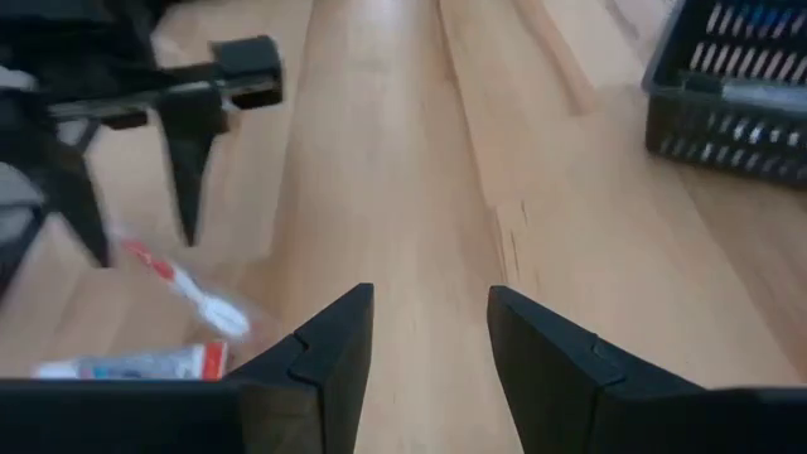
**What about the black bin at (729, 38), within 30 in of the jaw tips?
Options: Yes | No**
Yes

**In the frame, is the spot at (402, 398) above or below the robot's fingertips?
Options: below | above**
below

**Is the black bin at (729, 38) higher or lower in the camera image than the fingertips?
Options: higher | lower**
higher

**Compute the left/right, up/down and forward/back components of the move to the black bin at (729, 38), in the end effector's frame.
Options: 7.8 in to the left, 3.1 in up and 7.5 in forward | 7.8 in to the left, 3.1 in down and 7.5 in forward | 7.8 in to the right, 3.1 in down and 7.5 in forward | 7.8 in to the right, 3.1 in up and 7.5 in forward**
7.8 in to the right, 3.1 in up and 7.5 in forward

